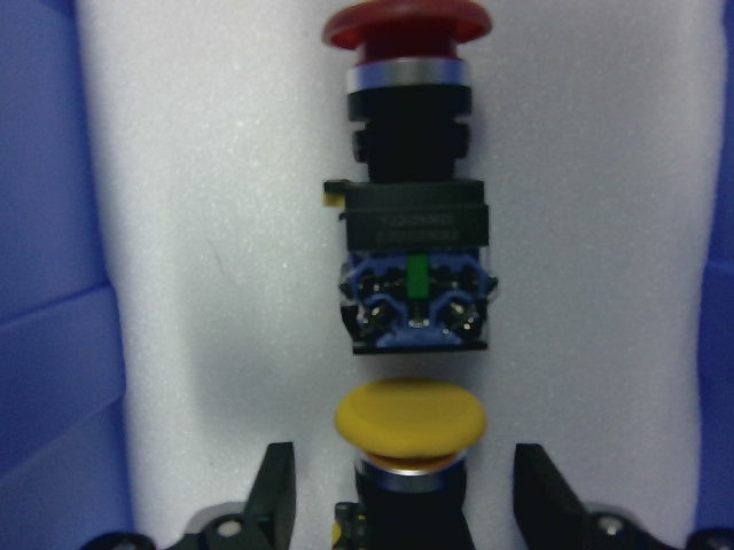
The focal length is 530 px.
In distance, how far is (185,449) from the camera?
6.30 inches

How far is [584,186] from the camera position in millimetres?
148

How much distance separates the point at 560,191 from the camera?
0.487 ft

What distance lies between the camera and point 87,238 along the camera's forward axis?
5.65 inches

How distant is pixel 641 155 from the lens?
14.6cm

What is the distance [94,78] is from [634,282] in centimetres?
16.0

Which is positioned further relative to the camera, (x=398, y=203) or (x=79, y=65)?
(x=79, y=65)

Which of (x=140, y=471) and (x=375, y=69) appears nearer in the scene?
(x=375, y=69)

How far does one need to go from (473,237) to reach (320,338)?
0.191ft

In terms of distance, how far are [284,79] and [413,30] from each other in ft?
0.150

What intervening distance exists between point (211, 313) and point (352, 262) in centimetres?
5.3

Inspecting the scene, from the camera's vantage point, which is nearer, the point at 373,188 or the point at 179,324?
the point at 373,188

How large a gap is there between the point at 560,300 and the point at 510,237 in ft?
0.077

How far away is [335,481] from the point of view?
162 mm

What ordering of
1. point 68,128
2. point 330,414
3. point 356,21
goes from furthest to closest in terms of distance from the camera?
point 330,414 > point 68,128 > point 356,21

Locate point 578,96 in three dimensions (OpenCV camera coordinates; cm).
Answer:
(5.7, -4.9, 14.4)

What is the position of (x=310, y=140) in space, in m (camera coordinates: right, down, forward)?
(-0.016, -0.038, 0.147)

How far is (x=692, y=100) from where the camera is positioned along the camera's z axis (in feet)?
0.471

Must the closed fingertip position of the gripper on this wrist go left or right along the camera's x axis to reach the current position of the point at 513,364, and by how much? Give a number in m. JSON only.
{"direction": "right", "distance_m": 0.030}

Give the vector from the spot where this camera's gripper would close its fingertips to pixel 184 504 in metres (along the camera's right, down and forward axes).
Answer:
(-0.069, 0.012, 0.002)

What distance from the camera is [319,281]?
15.3 centimetres

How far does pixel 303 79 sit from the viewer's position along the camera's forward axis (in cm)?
14.4

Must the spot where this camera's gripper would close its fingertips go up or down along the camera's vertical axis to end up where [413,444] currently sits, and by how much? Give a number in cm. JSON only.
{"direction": "up", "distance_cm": 1.8}

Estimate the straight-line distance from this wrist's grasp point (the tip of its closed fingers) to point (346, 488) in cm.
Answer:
2.1

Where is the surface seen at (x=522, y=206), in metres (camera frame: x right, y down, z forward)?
(0.043, -0.020, 0.149)

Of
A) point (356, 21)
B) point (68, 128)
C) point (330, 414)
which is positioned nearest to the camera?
point (356, 21)
